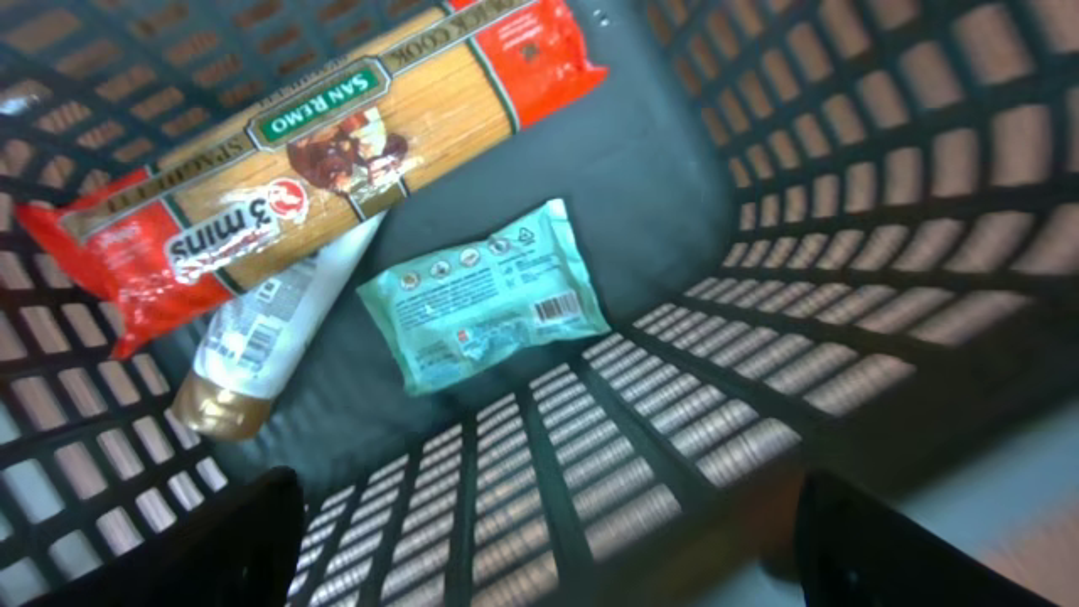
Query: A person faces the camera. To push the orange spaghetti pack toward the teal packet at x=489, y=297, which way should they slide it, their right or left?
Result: left
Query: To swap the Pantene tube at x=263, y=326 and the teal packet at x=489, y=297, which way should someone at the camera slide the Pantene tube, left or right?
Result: right
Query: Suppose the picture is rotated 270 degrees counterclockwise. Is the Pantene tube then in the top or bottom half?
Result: top
